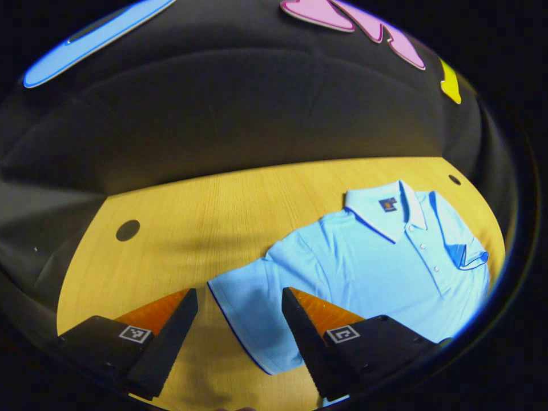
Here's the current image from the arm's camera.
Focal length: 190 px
I'd like the distance from the camera to the light blue polo shirt @ (378, 262). Tell me briefly. Answer: I'd estimate 7.7 inches.
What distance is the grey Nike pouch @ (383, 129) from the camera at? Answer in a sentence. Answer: The camera can't see the grey Nike pouch from here.
Estimate the distance between the camera and the wooden table @ (196, 229). Tell me briefly. Answer: Close to 9.8 inches.
Range to the surface at (208, 99)? Tell me briefly. Answer: Looks like 7.4 inches.
How far off is the tabletop @ (127, 230) from whoever took this picture? Tell me briefly. Answer: 9.3 inches.
Does the surface at (279, 301) lie beyond 10 inches of the camera? Answer: No.
